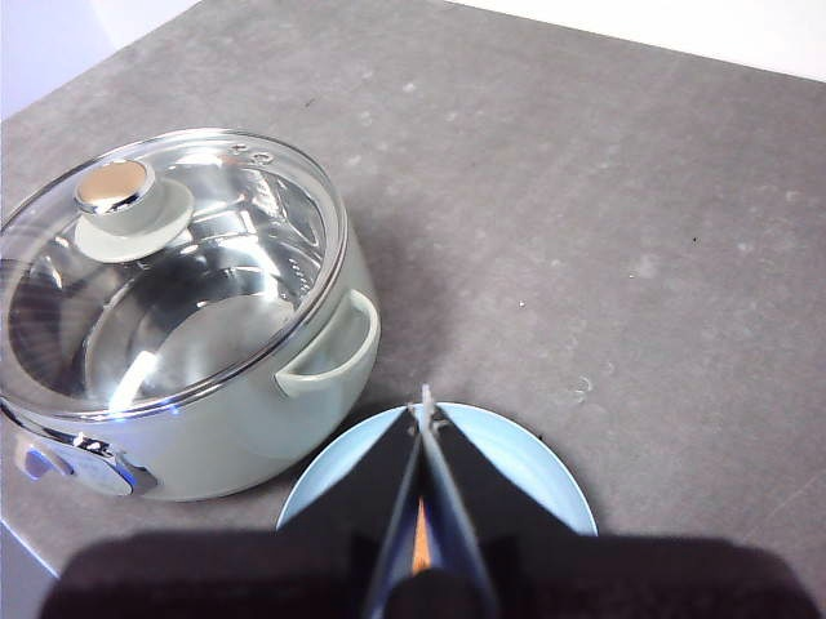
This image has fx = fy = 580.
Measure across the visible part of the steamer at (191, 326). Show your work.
Real size ~ 25.4 cm
Opposite edges: (191, 129), (191, 499)
Size in pixels = 499 - 129 = 370 px
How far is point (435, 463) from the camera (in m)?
0.10
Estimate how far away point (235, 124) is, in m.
0.69
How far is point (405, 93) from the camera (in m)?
0.69
